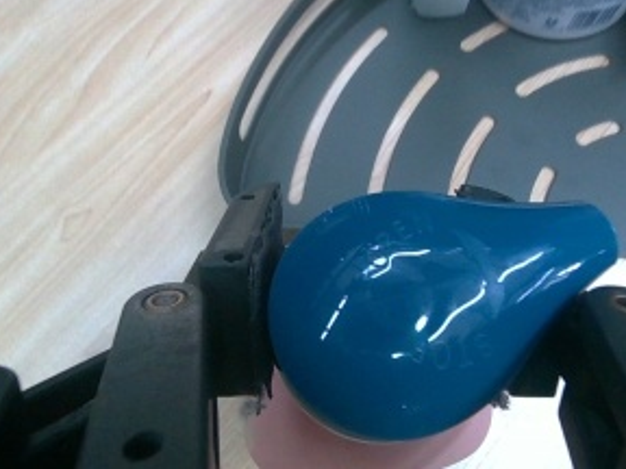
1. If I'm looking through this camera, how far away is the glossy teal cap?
2.9 inches
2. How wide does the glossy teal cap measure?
1.8 inches
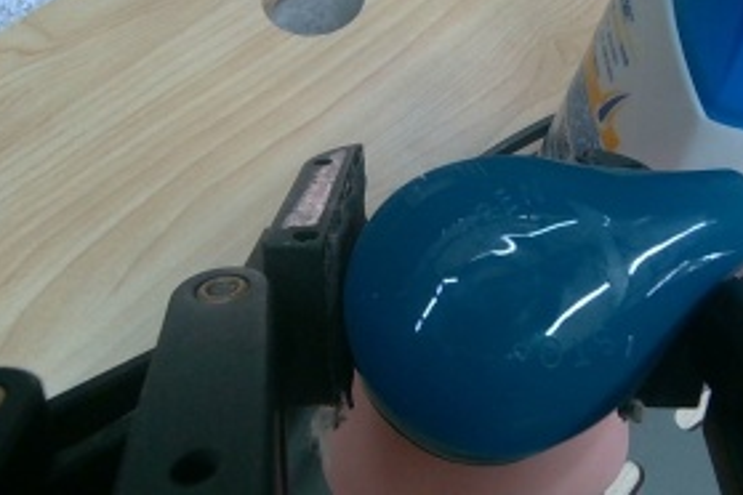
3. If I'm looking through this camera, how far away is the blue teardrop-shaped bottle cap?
2.9 inches
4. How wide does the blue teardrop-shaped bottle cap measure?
1.8 inches
